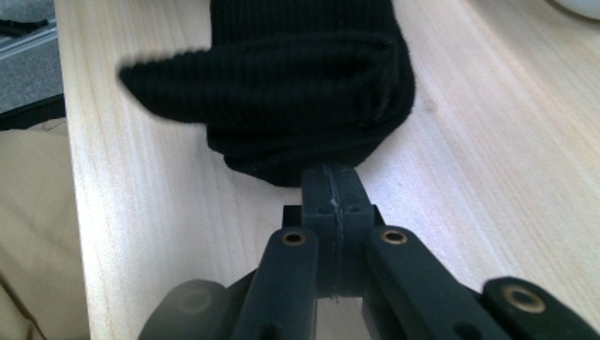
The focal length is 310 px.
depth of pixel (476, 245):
10.7 cm.
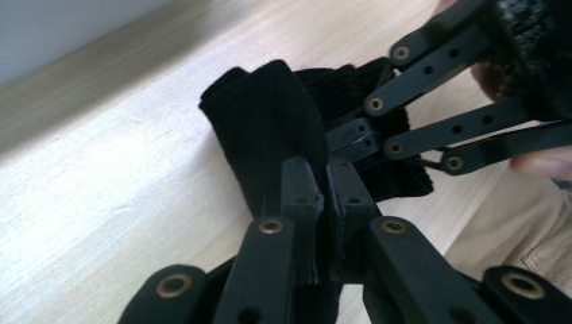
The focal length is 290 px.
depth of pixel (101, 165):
13.6 cm.
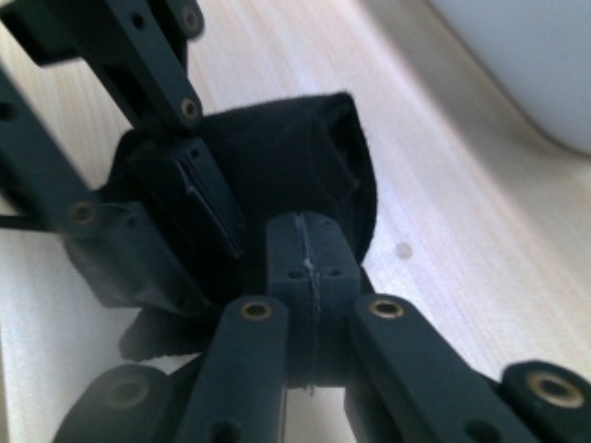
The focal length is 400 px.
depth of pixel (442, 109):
17.5 cm.
